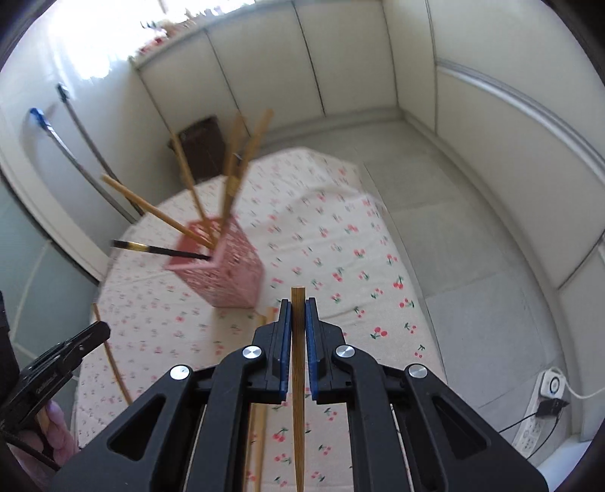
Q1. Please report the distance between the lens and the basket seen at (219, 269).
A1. roughly 22.3 centimetres

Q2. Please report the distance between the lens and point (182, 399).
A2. roughly 4.9 centimetres

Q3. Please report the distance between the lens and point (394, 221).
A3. roughly 65.2 centimetres

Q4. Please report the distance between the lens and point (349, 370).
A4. roughly 6.7 centimetres

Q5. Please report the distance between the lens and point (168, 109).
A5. roughly 91.0 centimetres

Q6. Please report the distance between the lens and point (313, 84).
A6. roughly 91.3 centimetres

